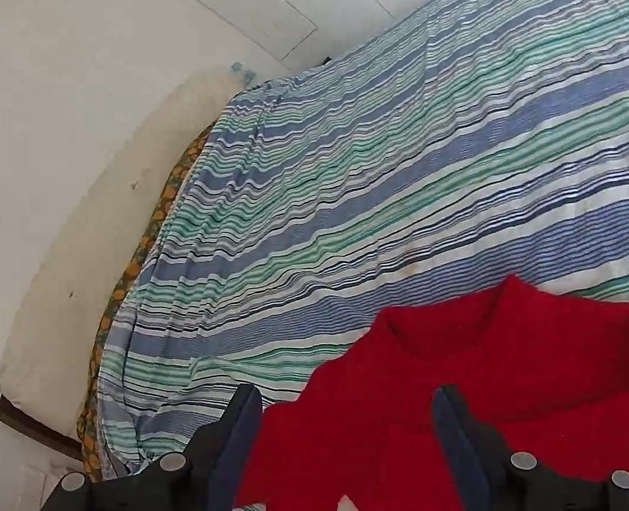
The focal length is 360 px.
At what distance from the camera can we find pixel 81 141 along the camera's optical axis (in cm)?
117.0

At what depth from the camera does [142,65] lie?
1.470m

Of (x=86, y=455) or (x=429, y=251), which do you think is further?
(x=86, y=455)

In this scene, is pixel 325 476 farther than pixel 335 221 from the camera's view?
No

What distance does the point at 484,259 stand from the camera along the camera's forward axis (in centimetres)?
29.1

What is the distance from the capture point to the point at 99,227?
1.060 meters

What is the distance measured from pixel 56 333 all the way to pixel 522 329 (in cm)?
119.1

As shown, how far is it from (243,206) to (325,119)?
32.1 cm

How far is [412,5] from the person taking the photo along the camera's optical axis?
161.5cm

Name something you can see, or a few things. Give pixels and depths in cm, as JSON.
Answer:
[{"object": "collar", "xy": [455, 324], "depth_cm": 27.7}, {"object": "cream pillow", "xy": [105, 224], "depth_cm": 107.1}]

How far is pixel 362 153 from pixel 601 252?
1.584 ft

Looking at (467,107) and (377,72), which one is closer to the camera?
(467,107)

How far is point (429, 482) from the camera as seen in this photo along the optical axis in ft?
0.665

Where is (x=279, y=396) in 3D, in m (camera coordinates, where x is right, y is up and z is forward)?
(-0.046, -0.175, 0.423)

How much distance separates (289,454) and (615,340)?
1.037 feet

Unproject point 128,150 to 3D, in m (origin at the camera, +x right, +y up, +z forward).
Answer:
(-0.718, 0.419, 1.216)

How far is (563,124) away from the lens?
0.932 feet

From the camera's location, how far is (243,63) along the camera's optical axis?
6.428ft
